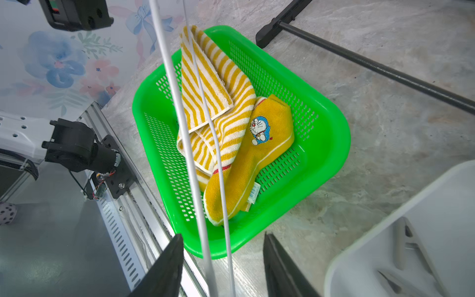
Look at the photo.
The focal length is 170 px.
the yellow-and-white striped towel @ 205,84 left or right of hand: left
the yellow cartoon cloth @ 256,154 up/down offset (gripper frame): 53 mm down
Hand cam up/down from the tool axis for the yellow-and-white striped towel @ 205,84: up
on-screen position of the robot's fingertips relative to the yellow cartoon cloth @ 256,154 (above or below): below
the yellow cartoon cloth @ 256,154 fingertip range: 212 mm
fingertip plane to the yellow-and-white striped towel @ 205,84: 249 mm
